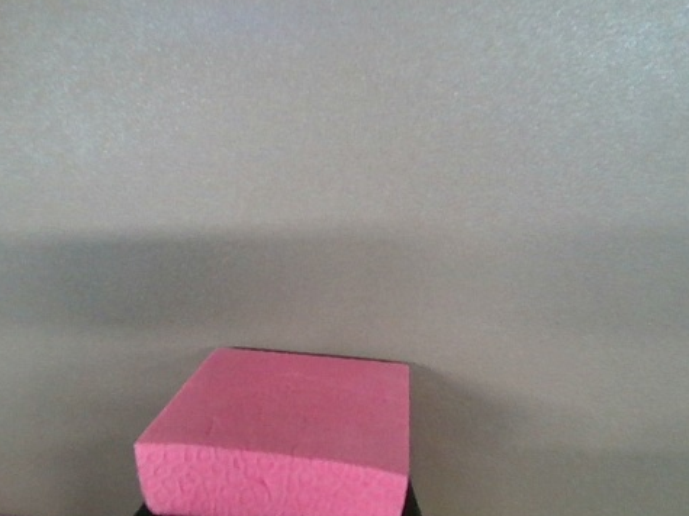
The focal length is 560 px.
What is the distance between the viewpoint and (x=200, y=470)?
0.115 m

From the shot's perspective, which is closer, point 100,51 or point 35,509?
point 100,51

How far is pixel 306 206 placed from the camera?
0.168 m

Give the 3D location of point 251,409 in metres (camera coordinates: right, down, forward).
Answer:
(-0.022, 0.036, 0.132)

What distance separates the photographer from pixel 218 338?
0.179 meters

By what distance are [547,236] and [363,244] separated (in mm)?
52

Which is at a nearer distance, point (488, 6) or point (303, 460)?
point (303, 460)

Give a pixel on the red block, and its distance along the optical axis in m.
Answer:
(277,468), 0.113 m

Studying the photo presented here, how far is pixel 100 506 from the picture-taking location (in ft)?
0.642

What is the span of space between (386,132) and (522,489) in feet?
0.386

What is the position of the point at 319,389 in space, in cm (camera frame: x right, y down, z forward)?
(-0.7, 3.4, 14.5)

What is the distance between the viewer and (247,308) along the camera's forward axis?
0.176 m

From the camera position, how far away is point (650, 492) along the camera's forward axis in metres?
0.170

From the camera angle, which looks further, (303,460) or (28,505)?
(28,505)

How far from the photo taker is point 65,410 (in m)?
0.190

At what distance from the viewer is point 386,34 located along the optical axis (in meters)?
0.157

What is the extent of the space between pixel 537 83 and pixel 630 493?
0.125 meters

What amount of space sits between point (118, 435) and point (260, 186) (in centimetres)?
10.1
